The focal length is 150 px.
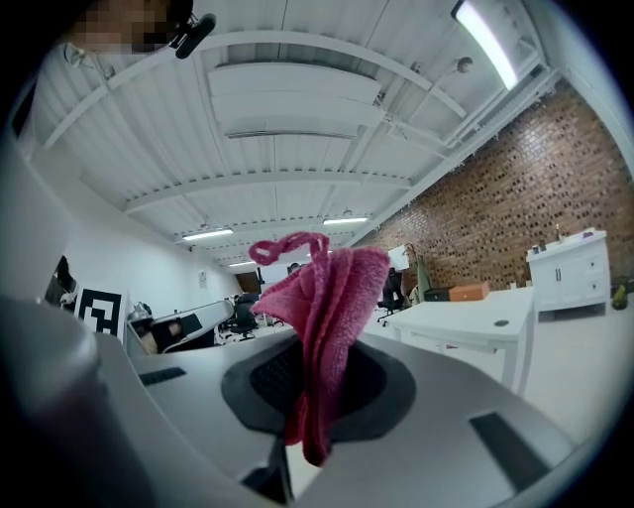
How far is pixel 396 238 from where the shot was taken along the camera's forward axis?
355.6cm

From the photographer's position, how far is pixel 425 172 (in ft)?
8.186

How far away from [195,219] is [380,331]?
4555 millimetres

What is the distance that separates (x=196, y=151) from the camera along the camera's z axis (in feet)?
4.496

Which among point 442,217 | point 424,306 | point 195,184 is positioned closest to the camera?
point 424,306

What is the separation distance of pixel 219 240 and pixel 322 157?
153.92 inches

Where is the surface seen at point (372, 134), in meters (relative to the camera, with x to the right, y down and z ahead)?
(0.755, -1.708, 1.745)

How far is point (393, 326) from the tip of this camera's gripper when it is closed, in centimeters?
106.8

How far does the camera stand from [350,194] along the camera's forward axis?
3.223 metres

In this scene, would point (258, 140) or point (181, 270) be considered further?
point (181, 270)

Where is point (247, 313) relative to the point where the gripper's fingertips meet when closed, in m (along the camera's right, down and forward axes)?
(-1.781, 1.403, 3.195)

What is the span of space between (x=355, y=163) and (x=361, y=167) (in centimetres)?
15.8

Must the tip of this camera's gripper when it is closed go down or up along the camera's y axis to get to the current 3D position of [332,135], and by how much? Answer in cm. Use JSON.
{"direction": "up", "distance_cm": 137.5}

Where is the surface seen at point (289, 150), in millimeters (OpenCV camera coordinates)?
(-427, -1444, 1829)

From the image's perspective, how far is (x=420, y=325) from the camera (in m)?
0.663

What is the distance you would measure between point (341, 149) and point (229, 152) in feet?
5.198

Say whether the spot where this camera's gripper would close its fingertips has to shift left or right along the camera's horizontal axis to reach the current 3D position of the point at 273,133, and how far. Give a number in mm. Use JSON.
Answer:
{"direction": "left", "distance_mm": 476}

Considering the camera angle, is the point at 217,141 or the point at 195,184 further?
the point at 195,184

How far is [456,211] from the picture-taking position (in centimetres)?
199.0

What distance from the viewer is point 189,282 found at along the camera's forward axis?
3442 mm

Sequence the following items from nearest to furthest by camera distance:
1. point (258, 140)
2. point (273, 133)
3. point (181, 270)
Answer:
point (273, 133) < point (258, 140) < point (181, 270)

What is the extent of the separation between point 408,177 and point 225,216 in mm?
4167

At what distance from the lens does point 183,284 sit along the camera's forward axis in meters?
3.168

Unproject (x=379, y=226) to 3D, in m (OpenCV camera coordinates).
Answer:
(1.739, -0.781, 4.151)

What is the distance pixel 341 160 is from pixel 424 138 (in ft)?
4.467

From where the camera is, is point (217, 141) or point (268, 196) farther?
point (268, 196)

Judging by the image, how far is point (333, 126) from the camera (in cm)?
130.5
